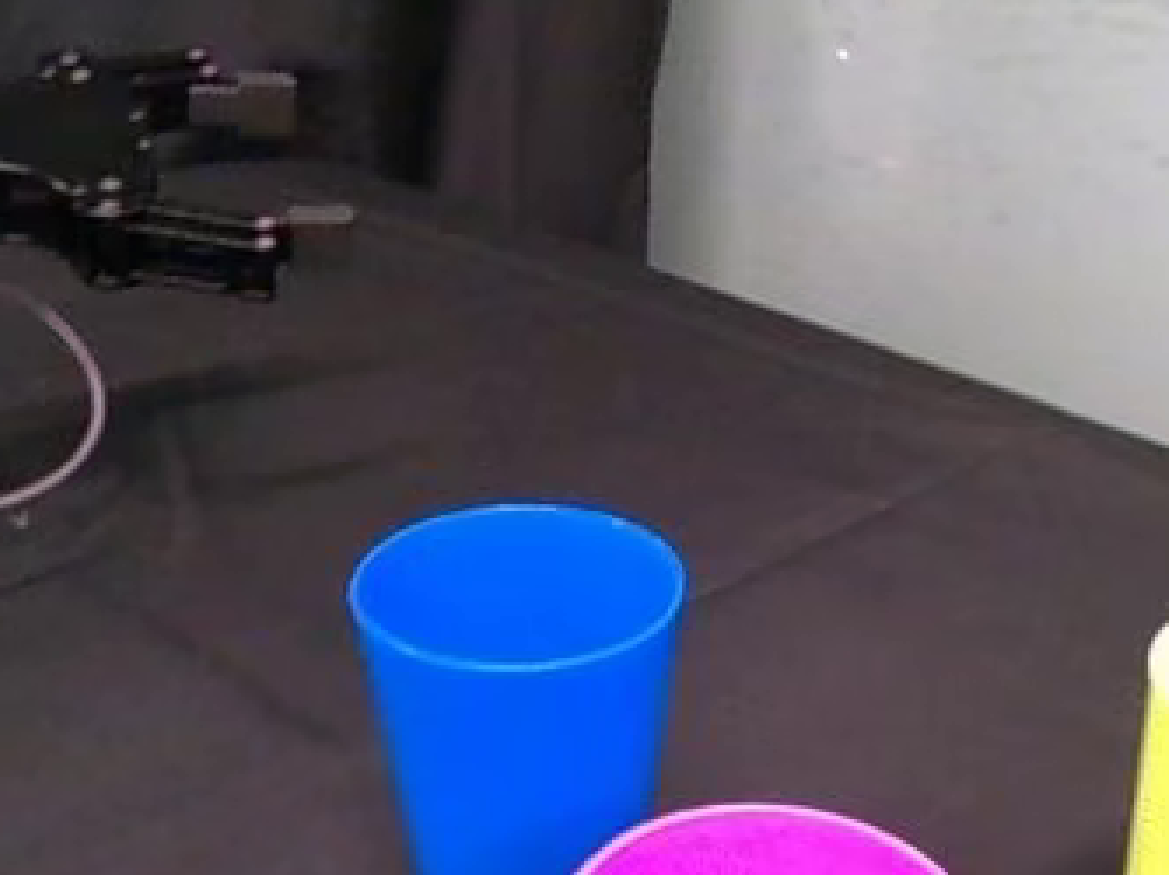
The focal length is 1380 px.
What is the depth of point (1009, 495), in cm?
49.3
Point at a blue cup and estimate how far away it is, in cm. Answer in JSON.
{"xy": [516, 624], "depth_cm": 30.0}
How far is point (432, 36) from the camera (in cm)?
90.0
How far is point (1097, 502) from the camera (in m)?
0.492
